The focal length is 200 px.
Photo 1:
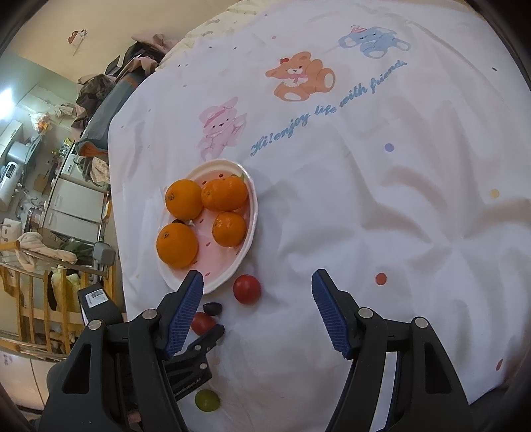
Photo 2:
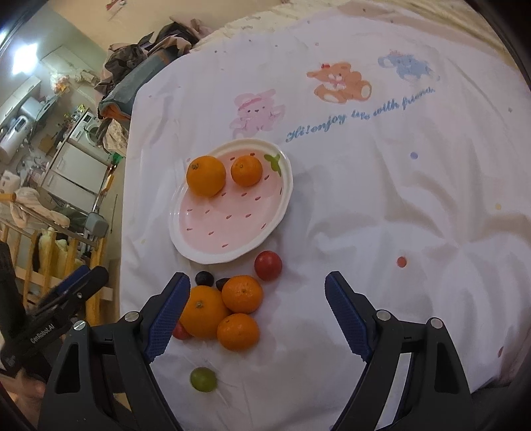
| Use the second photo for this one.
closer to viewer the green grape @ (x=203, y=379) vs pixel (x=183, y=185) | The green grape @ (x=203, y=379) |
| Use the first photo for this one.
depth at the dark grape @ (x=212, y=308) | 230 millimetres |
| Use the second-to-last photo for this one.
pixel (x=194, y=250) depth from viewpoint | 273 millimetres |
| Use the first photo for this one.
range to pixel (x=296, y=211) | 214 millimetres |
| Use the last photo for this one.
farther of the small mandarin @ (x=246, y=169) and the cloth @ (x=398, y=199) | The small mandarin |
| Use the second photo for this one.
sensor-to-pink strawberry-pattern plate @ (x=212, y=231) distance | 287 millimetres |
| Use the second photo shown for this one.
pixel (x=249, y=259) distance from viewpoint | 241 millimetres |
